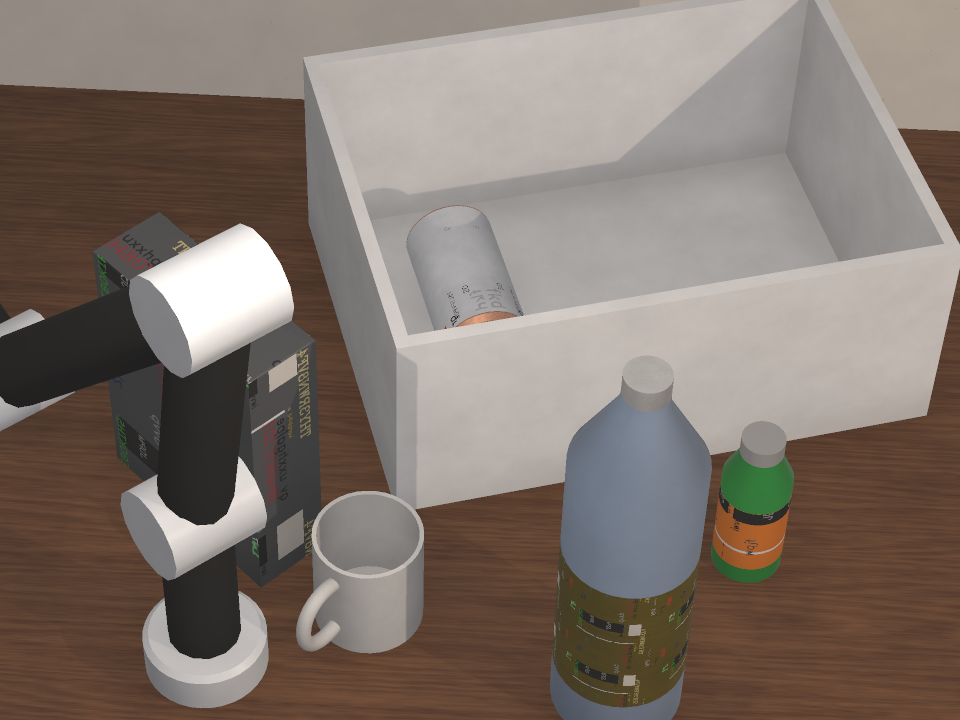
1. Looking at this photo, is the bottle seen at (x=629, y=553) or the surface at (x=816, y=531) farther from where the picture was taken?
Of the pair the bottle seen at (x=629, y=553) and the surface at (x=816, y=531), the one farther out is the surface at (x=816, y=531).
2. what is distance of the mug seen at (x=365, y=549) to the camera
The camera's distance to the mug seen at (x=365, y=549) comes out to 5.9 feet.
3. Q: distance between the can seen at (x=461, y=268) and the bottle seen at (x=629, y=553)?
Straight-line distance, the can seen at (x=461, y=268) to the bottle seen at (x=629, y=553): 1.3 feet.
4. Could you check if the can seen at (x=461, y=268) is closer to the camera than 5 feet? Write 1 for yes and 0 for no.
0
